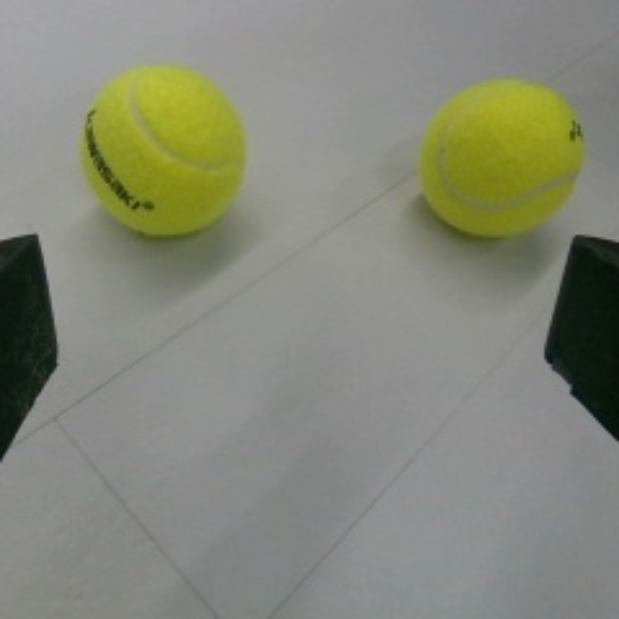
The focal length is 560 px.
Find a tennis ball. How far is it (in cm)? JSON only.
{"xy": [504, 148], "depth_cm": 21.3}
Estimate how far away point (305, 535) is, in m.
0.164
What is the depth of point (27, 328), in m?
0.087
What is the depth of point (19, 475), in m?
0.166
